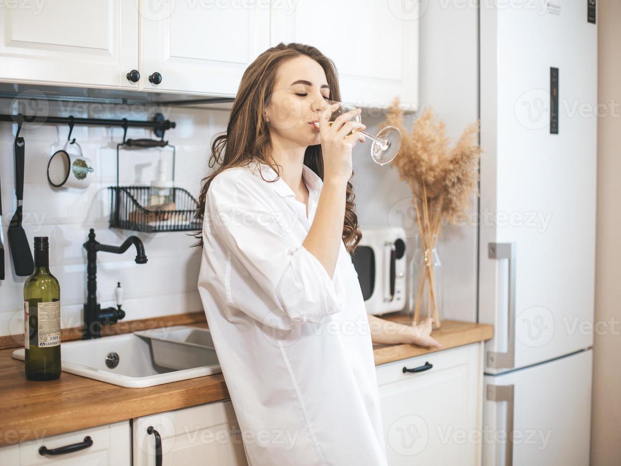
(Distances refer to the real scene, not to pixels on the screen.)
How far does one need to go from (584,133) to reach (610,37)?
15.6 inches

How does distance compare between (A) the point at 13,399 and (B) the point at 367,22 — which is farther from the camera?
(B) the point at 367,22

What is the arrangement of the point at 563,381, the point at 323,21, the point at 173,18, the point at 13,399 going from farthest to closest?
the point at 563,381 → the point at 323,21 → the point at 173,18 → the point at 13,399

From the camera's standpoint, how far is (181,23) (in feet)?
5.33

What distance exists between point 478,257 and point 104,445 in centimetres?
134

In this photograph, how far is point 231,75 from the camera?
5.66 ft

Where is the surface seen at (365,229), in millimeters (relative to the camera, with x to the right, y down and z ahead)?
(185, -10, 2116)

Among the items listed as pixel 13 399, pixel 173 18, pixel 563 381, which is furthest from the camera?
pixel 563 381

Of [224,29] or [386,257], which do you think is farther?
[386,257]

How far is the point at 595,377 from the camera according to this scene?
2.42 m

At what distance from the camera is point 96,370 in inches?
56.2

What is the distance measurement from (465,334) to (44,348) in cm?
122

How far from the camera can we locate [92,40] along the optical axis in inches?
58.4

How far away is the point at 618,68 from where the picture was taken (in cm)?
236

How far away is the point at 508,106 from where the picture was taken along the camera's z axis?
205 cm

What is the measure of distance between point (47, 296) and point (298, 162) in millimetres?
631

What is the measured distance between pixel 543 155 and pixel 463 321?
631 mm

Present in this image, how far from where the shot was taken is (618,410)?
7.74 ft

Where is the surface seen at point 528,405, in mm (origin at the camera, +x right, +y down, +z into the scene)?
(735, 583, 2128)

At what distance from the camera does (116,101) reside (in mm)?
1853

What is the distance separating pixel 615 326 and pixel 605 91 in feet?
2.92

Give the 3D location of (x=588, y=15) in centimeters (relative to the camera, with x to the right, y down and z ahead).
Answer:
(102, -79, 230)
